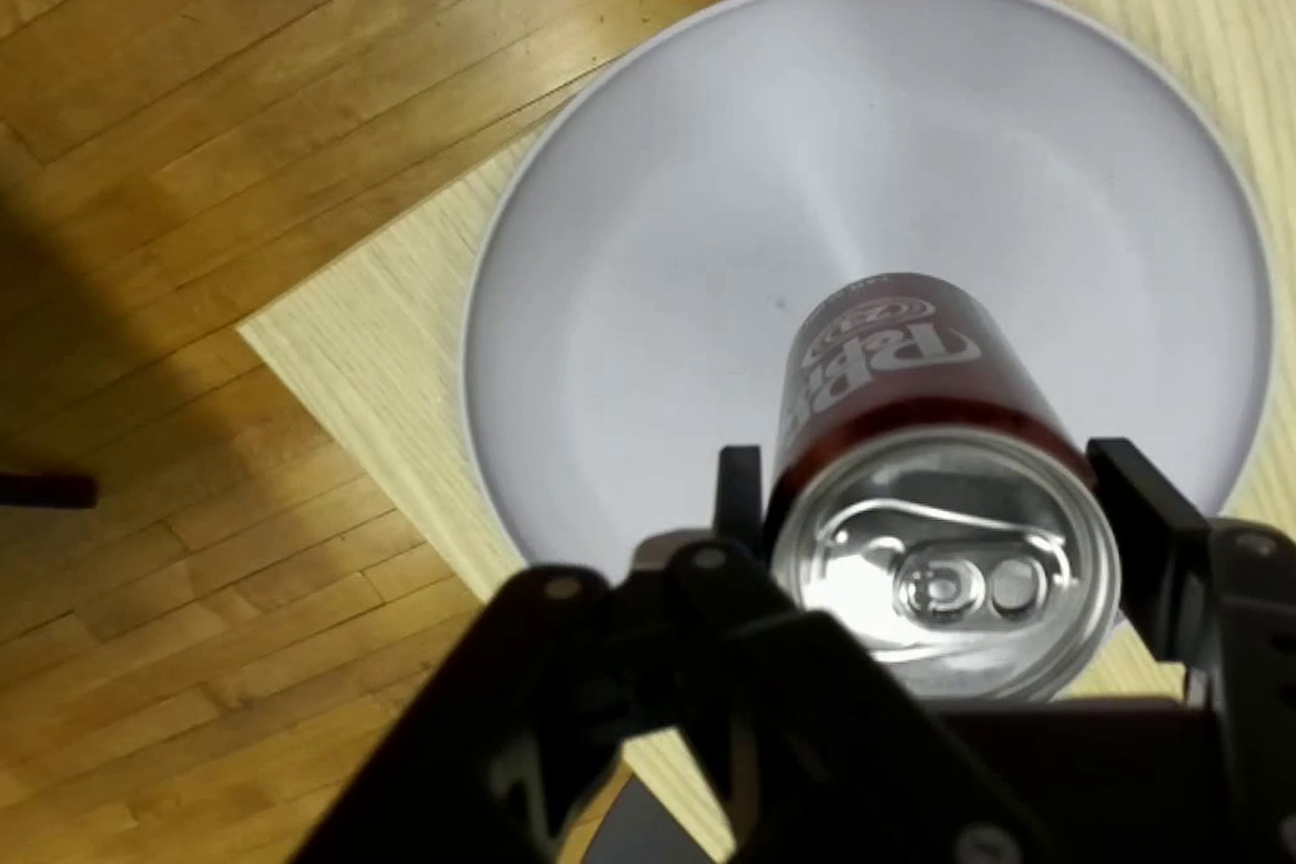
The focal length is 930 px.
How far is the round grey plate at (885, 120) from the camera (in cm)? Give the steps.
Real size: about 24.1 cm
Edge pixels: (472, 305), (1253, 216)
Apparent size = sqrt((1253 - 472)^2 + (305 - 216)^2) = 786 px
Distance = focal length * real size / apparent size = 930 * 24.1 / 786 = 28.5 cm
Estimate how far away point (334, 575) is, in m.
1.223
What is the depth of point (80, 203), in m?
1.022
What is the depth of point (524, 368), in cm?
30.8
